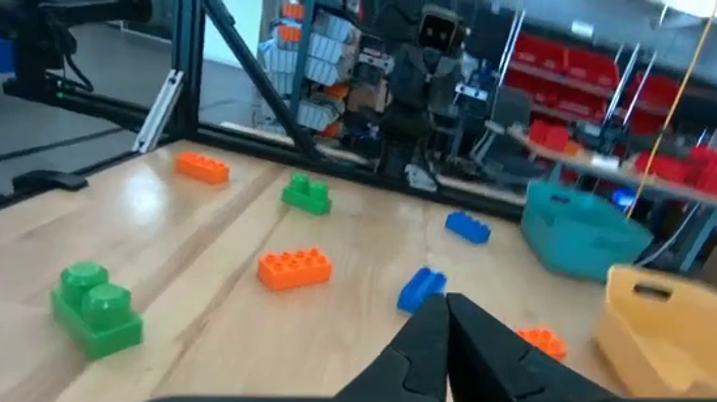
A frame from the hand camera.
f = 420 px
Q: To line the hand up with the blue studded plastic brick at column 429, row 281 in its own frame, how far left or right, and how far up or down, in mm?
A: Right by 15 mm, down by 139 mm.
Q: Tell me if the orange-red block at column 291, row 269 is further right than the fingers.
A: No.
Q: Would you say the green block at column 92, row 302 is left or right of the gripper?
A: Left.
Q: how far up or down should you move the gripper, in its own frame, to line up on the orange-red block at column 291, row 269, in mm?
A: Down by 109 mm.
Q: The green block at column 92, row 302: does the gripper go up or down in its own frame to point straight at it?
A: Down.
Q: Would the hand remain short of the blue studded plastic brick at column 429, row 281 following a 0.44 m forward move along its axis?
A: No.
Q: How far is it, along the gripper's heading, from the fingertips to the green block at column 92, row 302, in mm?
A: 138 mm.
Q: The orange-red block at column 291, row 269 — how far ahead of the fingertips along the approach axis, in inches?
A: 10.0 in.
